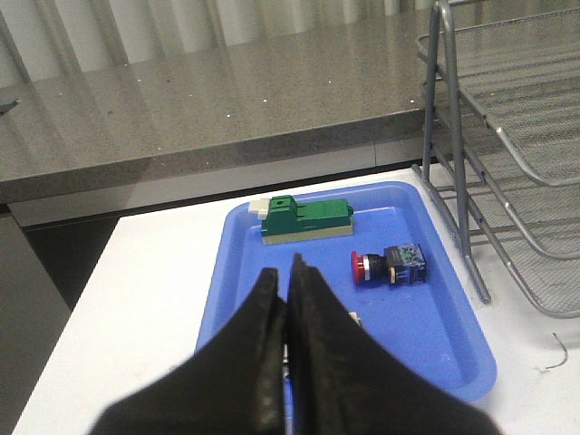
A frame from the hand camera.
<question>Depth of the surface at [473, 315] from the viewer? (in centimetres) A rough figure will do.</question>
<answer>40 centimeters</answer>
<question>please estimate depth for the surface at [126, 372]
(in centimetres) A rough figure will do.</question>
<answer>46 centimeters</answer>
<question>From where this photo was taken, how far away is the surface at [221, 178]? (in centimetres) A rough figure will do.</question>
<answer>70 centimeters</answer>
